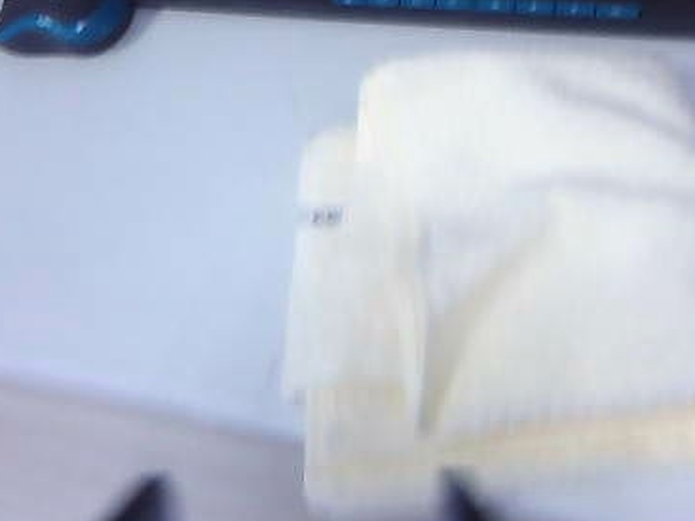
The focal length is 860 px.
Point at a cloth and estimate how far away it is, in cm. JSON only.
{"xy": [536, 263], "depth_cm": 32.9}
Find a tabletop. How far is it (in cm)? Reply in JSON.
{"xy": [63, 206], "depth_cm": 47.5}
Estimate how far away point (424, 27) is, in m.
0.51
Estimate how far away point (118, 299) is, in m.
0.42
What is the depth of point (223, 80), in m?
0.52
